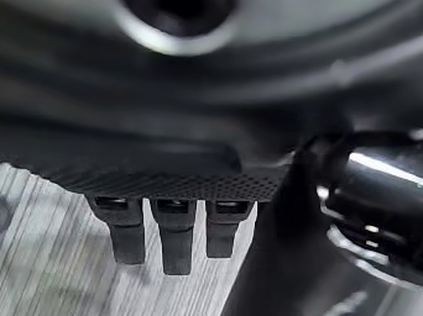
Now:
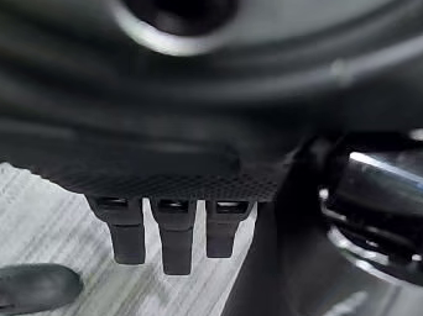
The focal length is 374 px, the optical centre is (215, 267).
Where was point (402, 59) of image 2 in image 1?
on the gripper
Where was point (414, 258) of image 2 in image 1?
on the gripper
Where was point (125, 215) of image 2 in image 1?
on the gripper
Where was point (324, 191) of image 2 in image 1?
on the gripper
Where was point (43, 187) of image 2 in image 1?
out of view
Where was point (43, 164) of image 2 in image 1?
on the gripper
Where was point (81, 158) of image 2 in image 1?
on the gripper
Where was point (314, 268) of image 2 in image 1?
on the gripper
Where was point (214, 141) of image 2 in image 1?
on the gripper
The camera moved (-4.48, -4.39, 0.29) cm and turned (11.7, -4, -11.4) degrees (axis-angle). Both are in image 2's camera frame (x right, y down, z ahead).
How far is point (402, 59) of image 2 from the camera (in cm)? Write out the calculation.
In image 1: it moves with the camera, so can't triangulate
Estimated depth: about 4.9 cm
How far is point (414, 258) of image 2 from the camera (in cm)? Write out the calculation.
In image 1: it moves with the camera, so can't triangulate
Estimated depth: about 6.2 cm
